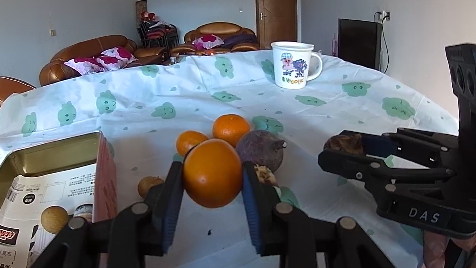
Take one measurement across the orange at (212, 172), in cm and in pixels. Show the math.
Real size ≈ 3.9 cm
Opposite edges: (212, 138), (212, 207)
Size in the image = 207 − 138 = 69 px
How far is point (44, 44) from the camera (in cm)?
205.2
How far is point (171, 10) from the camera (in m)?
4.211
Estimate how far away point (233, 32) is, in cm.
384.4
